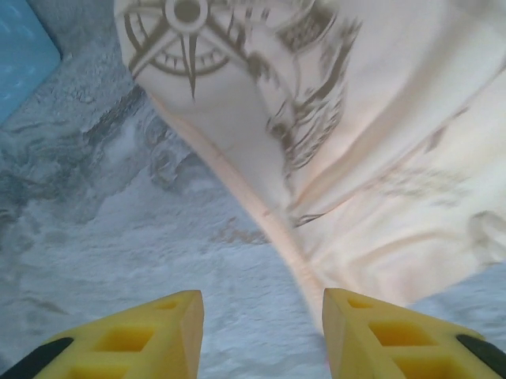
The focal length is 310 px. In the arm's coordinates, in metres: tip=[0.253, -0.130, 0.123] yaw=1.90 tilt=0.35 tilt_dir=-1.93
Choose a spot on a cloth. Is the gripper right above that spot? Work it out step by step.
Cloth: at (349, 118)
Spot straight below the gripper: (308, 209)
Error right in the picture ≈ 0.022 m
Error up in the picture ≈ 0.055 m
Picture right, in the arm's axes = (cos(yaw), sin(yaw)) = (cos(1.90), sin(1.90)) = (-0.323, 0.946)
Picture up, in the arm's axes = (-sin(yaw), cos(yaw)) = (-0.946, -0.323)
Move = error right × picture right + error up × picture up = 0.022 × (-0.323, 0.946) + 0.055 × (-0.946, -0.323) = (-0.059, 0.003) m
Target = tip + move = (0.253, -0.130) + (-0.059, 0.003) = (0.194, -0.127) m
Length of the move = √((-0.059)² + 0.003²) = 0.059 m
Lined up (within 0.02 m)? 0.059 ≥ 0.02, so no
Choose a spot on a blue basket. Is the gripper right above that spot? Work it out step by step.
Blue basket: at (28, 53)
Spot straight below the gripper: (308, 209)
Error right in the picture ≈ -0.168 m
Error up in the picture ≈ 0.095 m
Picture right, in the arm's axes = (cos(yaw), sin(yaw)) = (cos(1.90), sin(1.90)) = (-0.323, 0.946)
Picture up, in the arm's axes = (-sin(yaw), cos(yaw)) = (-0.946, -0.323)
Move = error right × picture right + error up × picture up = -0.168 × (-0.323, 0.946) + 0.095 × (-0.946, -0.323) = (-0.036, -0.190) m
Target = tip + move = (0.253, -0.130) + (-0.036, -0.190) = (0.217, -0.320) m
Length of the move = √((-0.036)² + (-0.190)²) = 0.193 m
Lined up (within 0.02 m)? 0.193 ≥ 0.02, so no
